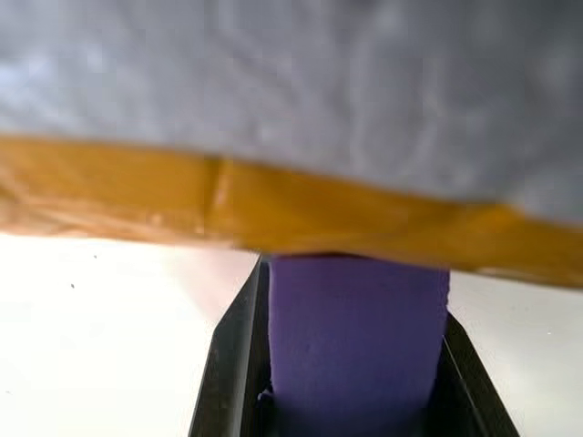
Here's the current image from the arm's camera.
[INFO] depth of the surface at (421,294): 2.3 inches
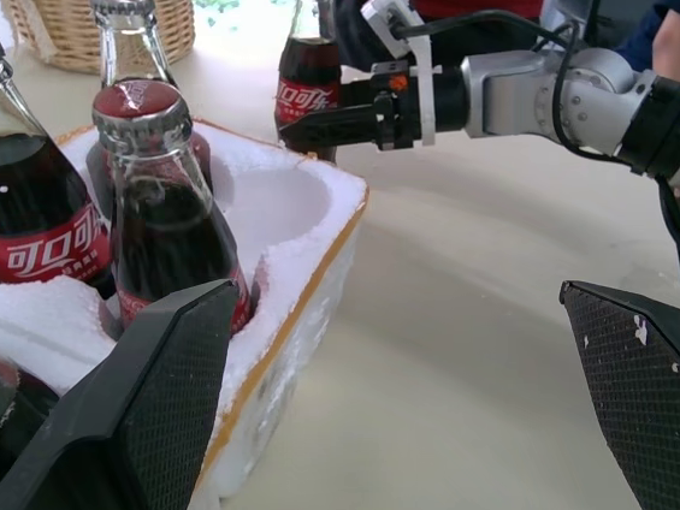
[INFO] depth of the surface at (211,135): 11.6 inches
